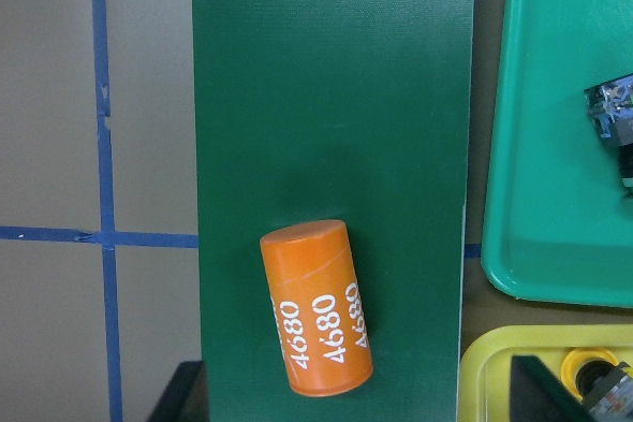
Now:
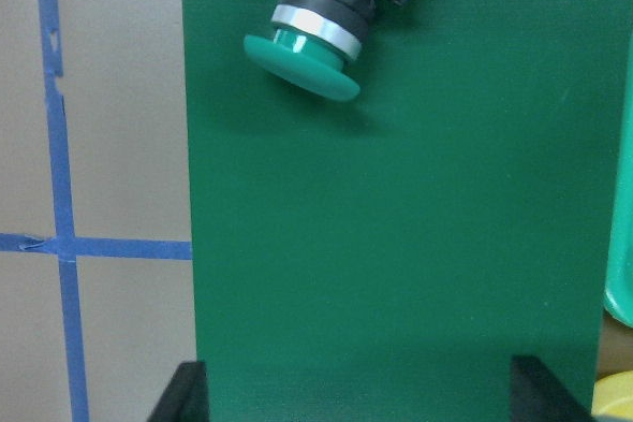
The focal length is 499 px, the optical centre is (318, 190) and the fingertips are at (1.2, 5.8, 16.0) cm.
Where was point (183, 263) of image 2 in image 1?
[194, 251]
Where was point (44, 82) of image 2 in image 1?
[96, 120]
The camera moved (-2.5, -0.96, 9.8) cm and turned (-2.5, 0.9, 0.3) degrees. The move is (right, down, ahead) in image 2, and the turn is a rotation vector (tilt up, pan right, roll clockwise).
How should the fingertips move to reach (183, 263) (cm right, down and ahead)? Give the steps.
Same point in image 1: (194, 251)
Lens distortion: small
Without the rotation = (194, 251) rotated by (2.5, -0.9, -0.3) degrees = (186, 230)
Disparity in y = 230 - 263 = -33 px
Pixels from centre = 230 - 190 = 40 px
Depth = (focal length · move down - pixels from centre · move ahead) / disparity = (499 · (-0.96) - 40 · 9.8) / (-33) = (-479.04 - 392) / (-33) = -871.04 / (-33) = 26.4 cm
Right of the camera = (x - centre x) · depth / focal length = (183 - 318) · 26.4 / 499 = -7.1 cm
Down from the camera = (y - centre y) · depth / focal length = (263 - 190) · 26.4 / 499 = 3.9 cm
From the fingertips = (right, down, depth) - fingertips = (-7.1, 3.9, 26.4) - (1.2, 5.8, 16.0) = (-8.3, -1.9, 10.4) cm
Would the fingertips close on that exact spot? no
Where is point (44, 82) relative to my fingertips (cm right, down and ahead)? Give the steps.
Same point in image 1: (96, 120)
Lens distortion: small
Without the rotation = (96, 120) rotated by (2.5, -0.9, -0.3) degrees = (84, 98)
Disparity in x = 84 - 44 = 40 px
Pixels from centre = 84 - 318 = -234 px
Depth = (focal length · move right - pixels from centre · move ahead) / disparity = (499 · (-2.5) - (-234) · 9.8) / 40 = (-1247.5 - (-2293.2)) / 40 = 1045.7 / 40 = 26.1 cm
Right of the camera = (x - centre x) · depth / focal length = (44 - 318) · 26.1 / 499 = -14.3 cm
Down from the camera = (y - centre y) · depth / focal length = (82 - 190) · 26.1 / 499 = -5.6 cm
From the fingertips = (right, down, depth) - fingertips = (-14.3, -5.6, 26.1) - (1.2, 5.8, 16.0) = (-15.5, -11.4, 10.1) cm
Would the fingertips close on that exact spot? no
